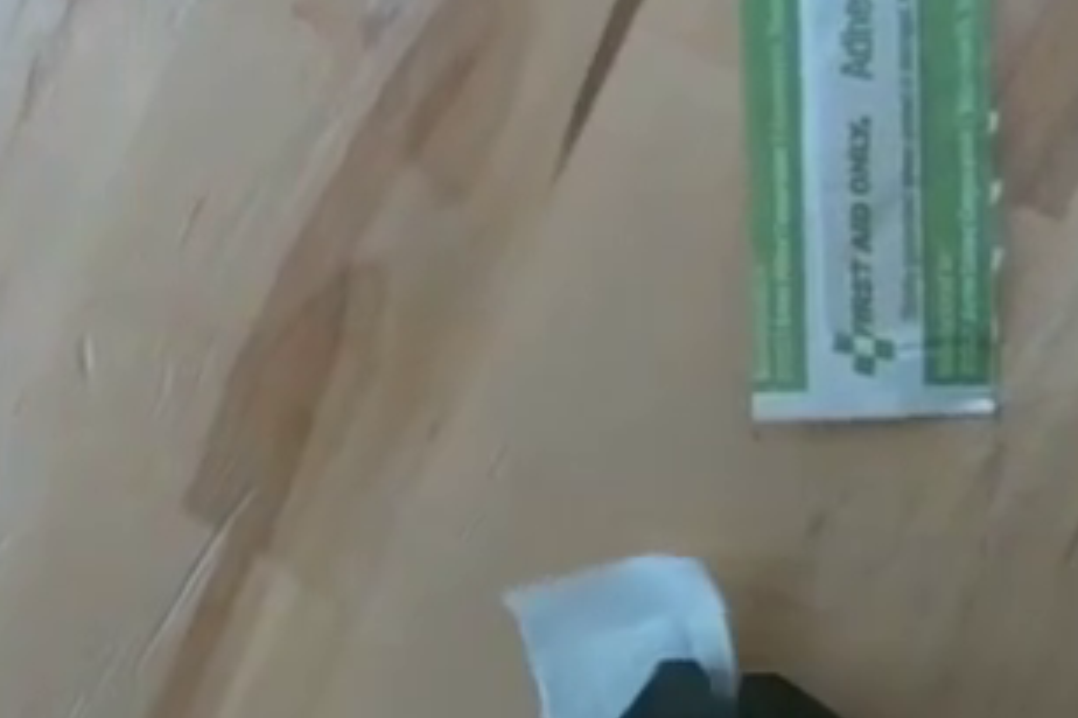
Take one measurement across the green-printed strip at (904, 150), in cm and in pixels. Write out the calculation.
Actual span: about 2.1 cm
Opposite edges: (749, 154), (990, 149)
Span in the image = sqrt((990 - 749)^2 + (154 - 149)^2) = 241 px
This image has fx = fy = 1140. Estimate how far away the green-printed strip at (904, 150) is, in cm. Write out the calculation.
Depth = focal length * actual span / span in the image = 1140 * 2.1 / 241 = 9.9 cm
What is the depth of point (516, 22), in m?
0.106
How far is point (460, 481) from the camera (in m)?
0.113
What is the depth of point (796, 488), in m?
0.106
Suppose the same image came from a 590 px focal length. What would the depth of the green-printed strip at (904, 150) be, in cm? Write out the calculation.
Depth = focal length * actual span / span in the image = 590 * 2.1 / 241 = 5.1 cm
